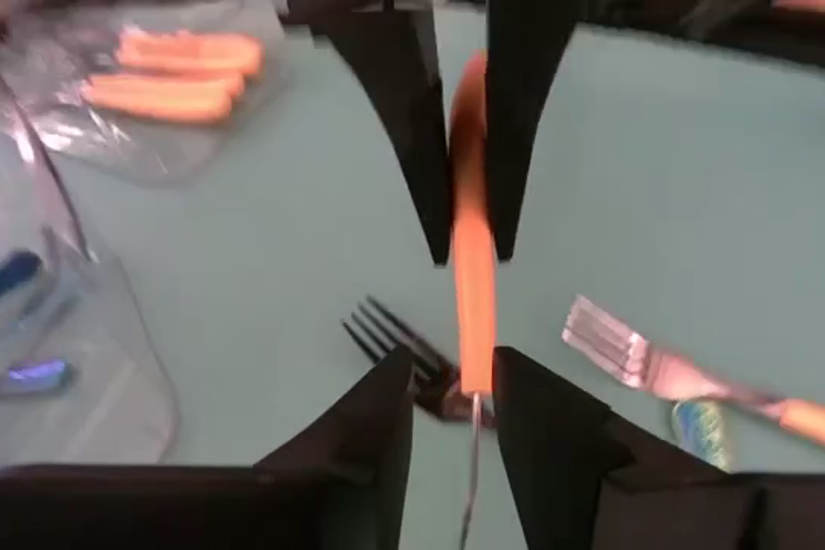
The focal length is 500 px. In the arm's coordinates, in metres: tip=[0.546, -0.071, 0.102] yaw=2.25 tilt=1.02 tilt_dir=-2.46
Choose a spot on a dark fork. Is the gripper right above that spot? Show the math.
Dark fork: at (439, 397)
Spot straight below the gripper: (434, 497)
Error right in the picture ≈ 0.003 m
Error up in the picture ≈ 0.040 m
Picture right, in the arm's axes = (cos(yaw), sin(yaw)) = (cos(2.25), sin(2.25)) = (-0.628, 0.778)
Picture up, in the arm's axes = (-sin(yaw), cos(yaw)) = (-0.778, -0.628)
Move = error right * picture right + error up * picture up = 0.003 * (-0.628, 0.778) + 0.040 * (-0.778, -0.628) = (-0.033, -0.023) m
Goal = tip + move = (0.546, -0.071) + (-0.033, -0.023) = (0.513, -0.094) m
Distance to move = sqrt((-0.033)^2 + (-0.023)^2) = 0.040 m
Lined up (within 0.02 m)? 0.040 >= 0.02, so no
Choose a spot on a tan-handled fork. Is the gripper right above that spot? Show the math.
Tan-handled fork: at (647, 367)
Spot straight below the gripper: (434, 497)
Error right in the picture ≈ 0.095 m
Error up in the picture ≈ 0.053 m
Picture right, in the arm's axes = (cos(yaw), sin(yaw)) = (cos(2.25), sin(2.25)) = (-0.628, 0.778)
Picture up, in the arm's axes = (-sin(yaw), cos(yaw)) = (-0.778, -0.628)
Move = error right * picture right + error up * picture up = 0.095 * (-0.628, 0.778) + 0.053 * (-0.778, -0.628) = (-0.101, 0.041) m
Goal = tip + move = (0.546, -0.071) + (-0.101, 0.041) = (0.445, -0.030) m
Distance to move = sqrt((-0.101)^2 + 0.041^2) = 0.109 m
Lined up (within 0.02 m)? 0.109 >= 0.02, so no
